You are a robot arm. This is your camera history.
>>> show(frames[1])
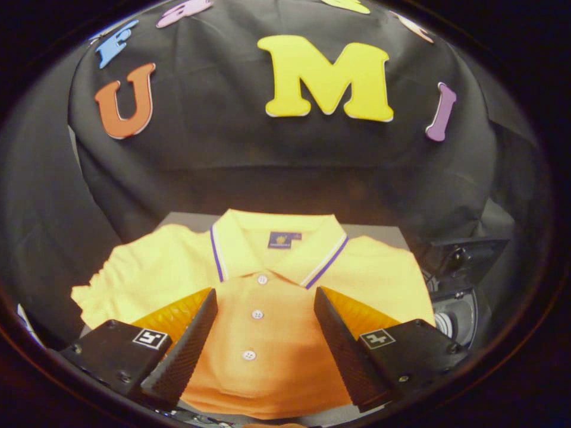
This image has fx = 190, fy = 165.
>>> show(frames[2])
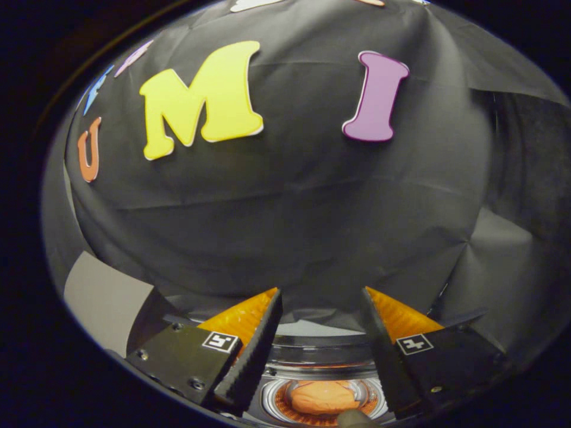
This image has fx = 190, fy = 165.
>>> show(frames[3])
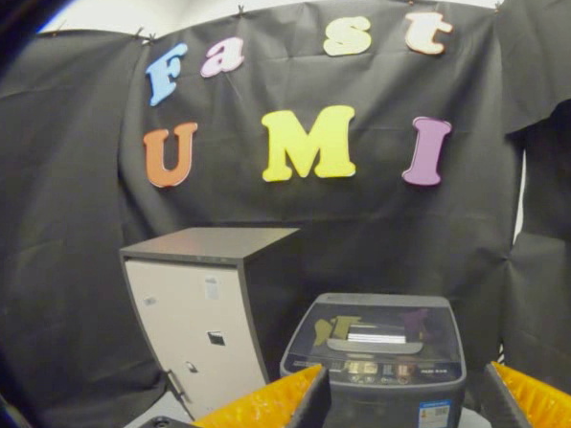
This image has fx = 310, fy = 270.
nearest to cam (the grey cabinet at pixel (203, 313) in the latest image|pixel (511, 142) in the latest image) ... the grey cabinet at pixel (203, 313) in the latest image
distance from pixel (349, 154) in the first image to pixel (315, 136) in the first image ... 117 millimetres
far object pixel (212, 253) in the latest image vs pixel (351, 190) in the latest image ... pixel (351, 190) in the latest image
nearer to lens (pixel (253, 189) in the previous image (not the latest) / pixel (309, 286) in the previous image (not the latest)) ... pixel (253, 189) in the previous image (not the latest)
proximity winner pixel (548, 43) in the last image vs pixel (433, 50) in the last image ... pixel (548, 43) in the last image
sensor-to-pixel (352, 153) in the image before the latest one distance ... 387 millimetres
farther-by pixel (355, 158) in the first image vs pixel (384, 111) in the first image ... 118 millimetres
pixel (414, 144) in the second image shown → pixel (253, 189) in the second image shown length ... 404 millimetres
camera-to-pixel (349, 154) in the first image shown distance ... 507 millimetres
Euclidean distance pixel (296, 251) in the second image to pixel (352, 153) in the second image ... 363 millimetres
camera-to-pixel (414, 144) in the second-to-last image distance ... 341 millimetres
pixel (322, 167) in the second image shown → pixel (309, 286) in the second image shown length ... 525 millimetres
